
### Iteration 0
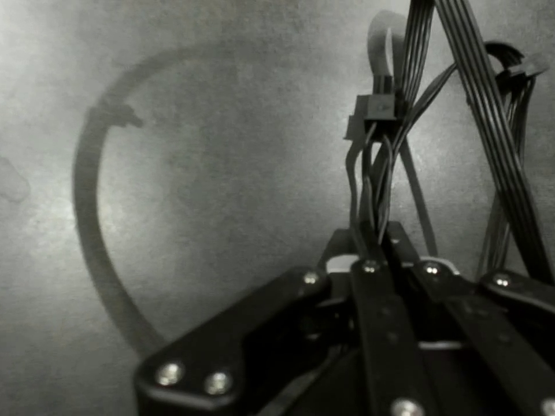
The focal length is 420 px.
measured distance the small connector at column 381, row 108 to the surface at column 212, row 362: 115 millimetres.
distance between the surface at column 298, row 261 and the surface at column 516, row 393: 117 millimetres.
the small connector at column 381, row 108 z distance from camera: 163 millimetres.
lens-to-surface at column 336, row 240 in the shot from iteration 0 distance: 182 millimetres.

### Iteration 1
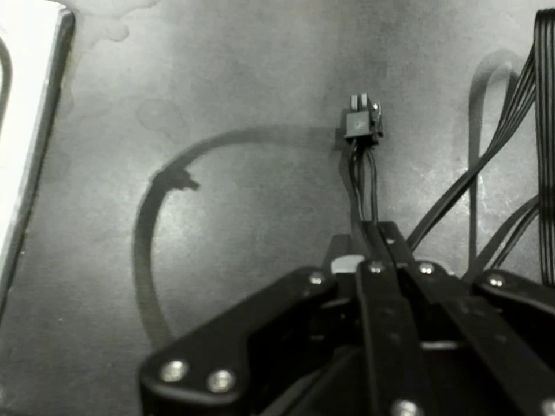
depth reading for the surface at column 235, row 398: 87 millimetres.
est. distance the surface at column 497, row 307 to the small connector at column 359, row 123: 98 millimetres.
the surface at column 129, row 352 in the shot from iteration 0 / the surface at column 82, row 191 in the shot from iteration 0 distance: 70 millimetres.

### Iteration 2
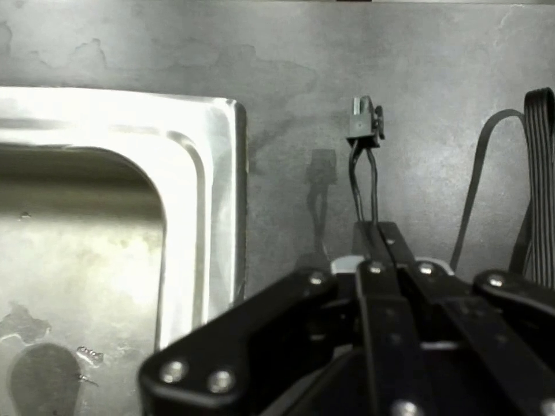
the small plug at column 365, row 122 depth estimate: 182 millimetres.

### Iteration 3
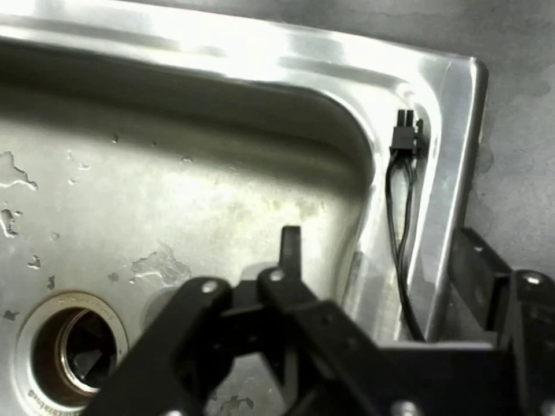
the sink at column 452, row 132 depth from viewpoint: 208 millimetres.
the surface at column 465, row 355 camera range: 92 millimetres.
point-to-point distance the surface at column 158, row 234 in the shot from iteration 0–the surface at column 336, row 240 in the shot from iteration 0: 76 millimetres.

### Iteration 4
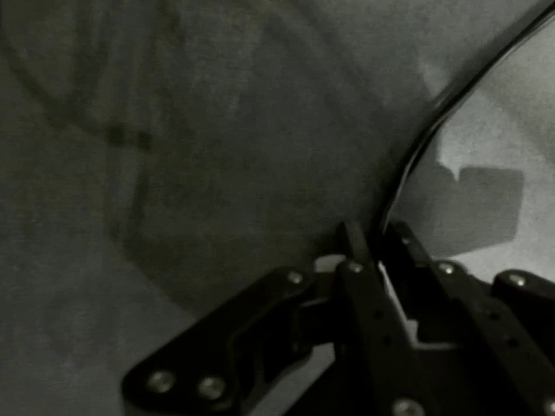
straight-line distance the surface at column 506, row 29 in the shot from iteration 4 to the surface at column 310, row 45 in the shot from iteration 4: 72 millimetres.

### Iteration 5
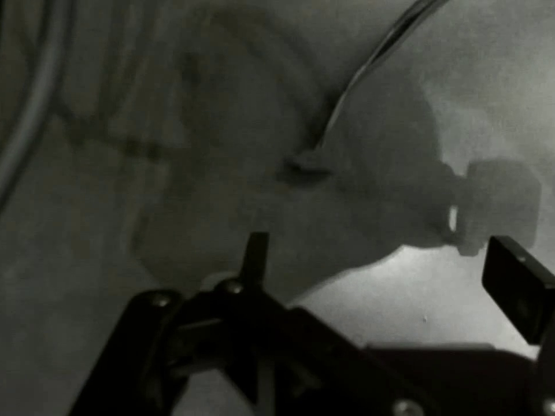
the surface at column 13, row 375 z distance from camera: 232 millimetres.
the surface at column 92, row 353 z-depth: 223 millimetres.
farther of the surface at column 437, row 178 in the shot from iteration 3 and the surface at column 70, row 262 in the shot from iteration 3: The surface at column 70, row 262 in the shot from iteration 3.
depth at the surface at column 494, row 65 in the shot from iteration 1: 195 millimetres.
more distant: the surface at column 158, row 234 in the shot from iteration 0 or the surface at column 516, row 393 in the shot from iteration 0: The surface at column 158, row 234 in the shot from iteration 0.
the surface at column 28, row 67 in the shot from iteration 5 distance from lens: 187 millimetres.
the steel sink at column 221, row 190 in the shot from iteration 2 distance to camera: 243 millimetres.
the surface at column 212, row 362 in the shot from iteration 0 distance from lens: 89 millimetres.
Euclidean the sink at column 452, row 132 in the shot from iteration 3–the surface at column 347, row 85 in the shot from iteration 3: 60 millimetres.
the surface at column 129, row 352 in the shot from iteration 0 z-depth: 181 millimetres.
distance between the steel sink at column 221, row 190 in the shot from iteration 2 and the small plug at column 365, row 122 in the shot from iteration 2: 96 millimetres.
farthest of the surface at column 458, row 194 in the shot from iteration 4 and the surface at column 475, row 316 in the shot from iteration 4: The surface at column 458, row 194 in the shot from iteration 4.
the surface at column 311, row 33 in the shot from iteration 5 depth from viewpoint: 172 millimetres.
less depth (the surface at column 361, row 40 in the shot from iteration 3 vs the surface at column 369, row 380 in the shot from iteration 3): The surface at column 369, row 380 in the shot from iteration 3.
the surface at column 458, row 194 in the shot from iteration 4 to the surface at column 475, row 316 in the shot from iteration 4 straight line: 84 millimetres.
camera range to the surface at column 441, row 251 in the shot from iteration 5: 186 millimetres.
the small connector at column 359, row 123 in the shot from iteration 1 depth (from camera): 183 millimetres.
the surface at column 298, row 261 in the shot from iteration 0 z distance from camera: 184 millimetres.
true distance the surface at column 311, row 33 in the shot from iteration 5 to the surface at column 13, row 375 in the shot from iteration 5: 228 millimetres.
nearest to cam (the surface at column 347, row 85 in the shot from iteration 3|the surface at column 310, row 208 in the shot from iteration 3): The surface at column 347, row 85 in the shot from iteration 3.
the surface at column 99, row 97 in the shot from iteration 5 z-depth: 189 millimetres.
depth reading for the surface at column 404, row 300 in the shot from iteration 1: 103 millimetres.
